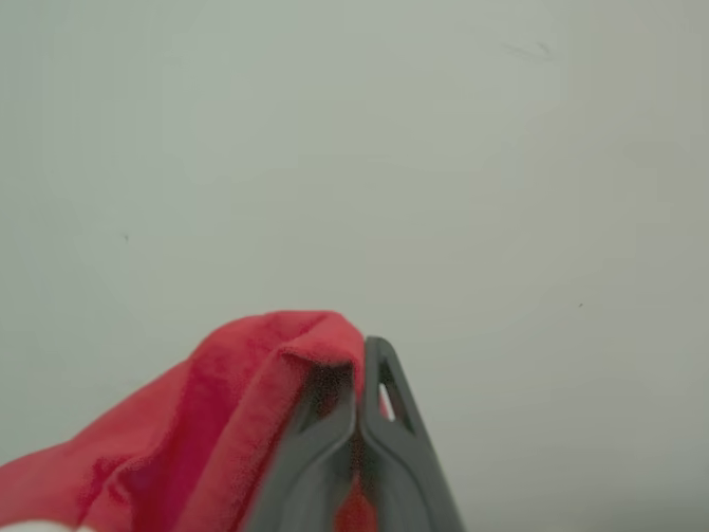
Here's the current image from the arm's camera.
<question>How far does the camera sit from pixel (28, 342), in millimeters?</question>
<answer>Approximately 496 millimeters.</answer>
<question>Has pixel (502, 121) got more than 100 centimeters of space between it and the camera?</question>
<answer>no</answer>
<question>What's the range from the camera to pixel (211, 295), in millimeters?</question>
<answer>Around 532 millimeters.</answer>
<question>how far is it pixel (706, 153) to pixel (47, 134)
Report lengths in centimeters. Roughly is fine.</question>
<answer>It's about 72 centimeters.</answer>
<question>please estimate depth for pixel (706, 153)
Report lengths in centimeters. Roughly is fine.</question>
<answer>Looks like 62 centimeters.</answer>
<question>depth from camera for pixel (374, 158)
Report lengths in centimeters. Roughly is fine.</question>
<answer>Depth: 55 centimeters.</answer>
